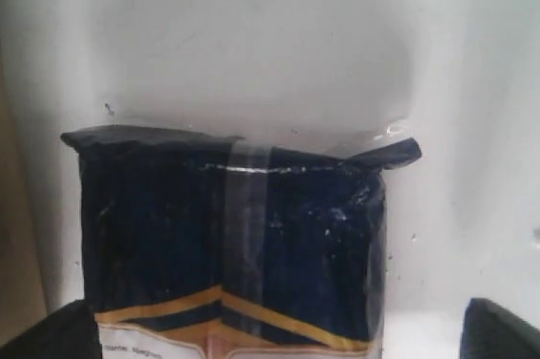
shift to point the gripper at the packet at column 233, row 240 (centimetres; count right and up as positive)	[-1.1, 2.6]
range to the packet at column 233, row 240 (centimetres)	11.1
